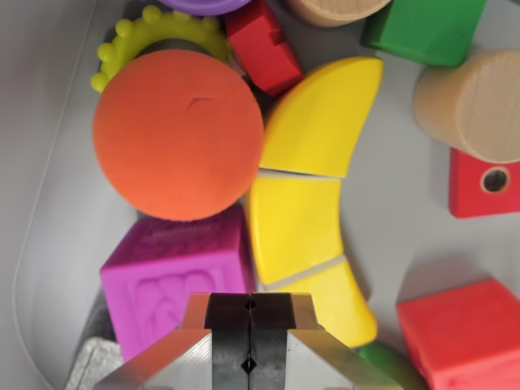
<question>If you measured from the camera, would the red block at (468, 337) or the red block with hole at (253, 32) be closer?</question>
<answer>the red block with hole</answer>
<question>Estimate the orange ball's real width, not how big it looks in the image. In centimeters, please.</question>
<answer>about 5.1 cm</answer>
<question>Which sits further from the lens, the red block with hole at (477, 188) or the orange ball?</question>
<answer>the red block with hole</answer>
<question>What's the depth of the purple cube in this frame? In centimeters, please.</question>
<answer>about 16.1 cm</answer>
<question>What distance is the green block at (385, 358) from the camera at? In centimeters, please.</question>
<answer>about 22.5 cm</answer>
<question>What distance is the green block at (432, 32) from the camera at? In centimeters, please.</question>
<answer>about 15.2 cm</answer>
